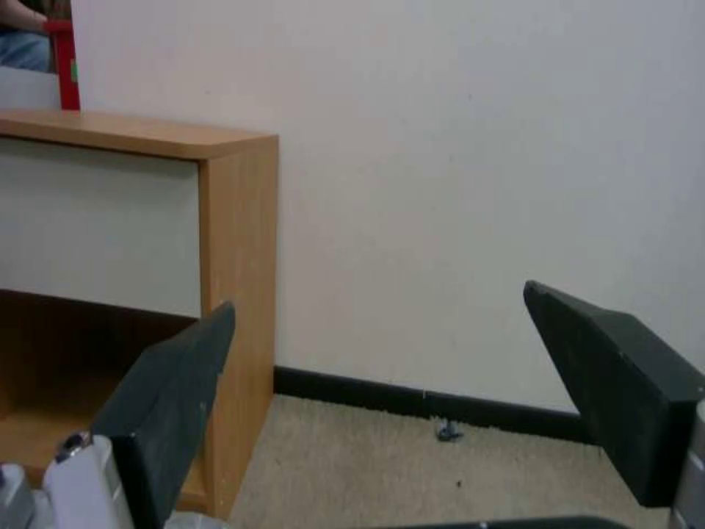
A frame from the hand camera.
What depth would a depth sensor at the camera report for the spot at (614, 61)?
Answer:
The estimated depth of the spot at (614, 61) from the camera is 26.9 inches.
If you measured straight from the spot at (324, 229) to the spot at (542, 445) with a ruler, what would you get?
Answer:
The straight-line distance between the spot at (324, 229) and the spot at (542, 445) is 25.6 inches.
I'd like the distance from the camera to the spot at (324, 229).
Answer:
The range from the camera to the spot at (324, 229) is 31.5 inches.
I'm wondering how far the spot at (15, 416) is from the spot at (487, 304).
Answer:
In the real scene, the spot at (487, 304) and the spot at (15, 416) are separated by 36.0 inches, point to point.
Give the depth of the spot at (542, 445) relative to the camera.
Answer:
The z-distance from the camera to the spot at (542, 445) is 33.8 inches.
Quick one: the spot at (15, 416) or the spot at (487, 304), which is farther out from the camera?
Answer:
Checking the spot at (487, 304) against the spot at (15, 416), the farther from the camera turns out to be the spot at (487, 304).
